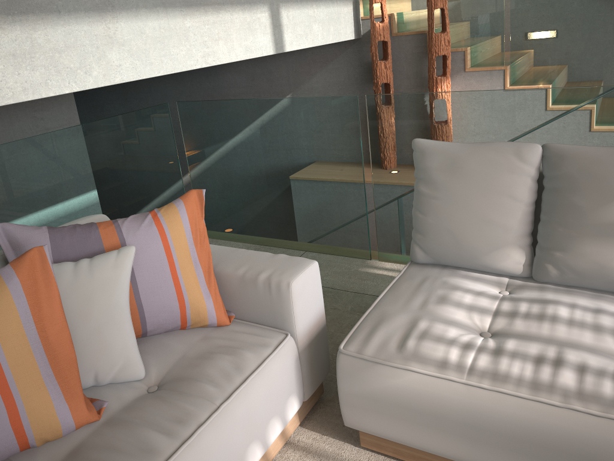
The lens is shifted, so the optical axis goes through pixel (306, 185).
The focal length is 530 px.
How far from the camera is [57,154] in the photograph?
9.39 feet

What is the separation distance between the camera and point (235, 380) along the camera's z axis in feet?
5.12

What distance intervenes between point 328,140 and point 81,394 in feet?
6.40

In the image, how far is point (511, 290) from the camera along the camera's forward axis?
193cm

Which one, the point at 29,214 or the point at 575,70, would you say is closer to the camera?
the point at 29,214

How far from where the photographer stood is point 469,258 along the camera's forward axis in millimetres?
2007

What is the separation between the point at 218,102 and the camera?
3.36 metres

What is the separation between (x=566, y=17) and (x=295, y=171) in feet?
8.42

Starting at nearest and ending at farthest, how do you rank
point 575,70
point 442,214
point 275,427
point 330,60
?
1. point 275,427
2. point 442,214
3. point 575,70
4. point 330,60

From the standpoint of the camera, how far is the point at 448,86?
4.49 meters

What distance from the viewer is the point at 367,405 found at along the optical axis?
164 centimetres

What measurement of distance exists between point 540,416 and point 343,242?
1903 millimetres

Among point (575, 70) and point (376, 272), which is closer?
point (376, 272)

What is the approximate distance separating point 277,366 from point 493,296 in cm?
79

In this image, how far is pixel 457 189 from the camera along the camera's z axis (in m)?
1.99

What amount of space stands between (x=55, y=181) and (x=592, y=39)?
12.8 feet

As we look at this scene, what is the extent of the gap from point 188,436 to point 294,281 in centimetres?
57

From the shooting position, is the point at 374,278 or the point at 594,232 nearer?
the point at 594,232

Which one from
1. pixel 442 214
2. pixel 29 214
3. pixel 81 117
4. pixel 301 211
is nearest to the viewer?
pixel 442 214

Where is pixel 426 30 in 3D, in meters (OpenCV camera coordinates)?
(1.03, -1.34, 4.58)

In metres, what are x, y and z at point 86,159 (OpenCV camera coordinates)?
(-1.26, -0.15, 3.02)

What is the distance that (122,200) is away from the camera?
10.7 feet

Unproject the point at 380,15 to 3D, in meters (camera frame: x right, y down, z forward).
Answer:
(0.66, -1.53, 4.74)
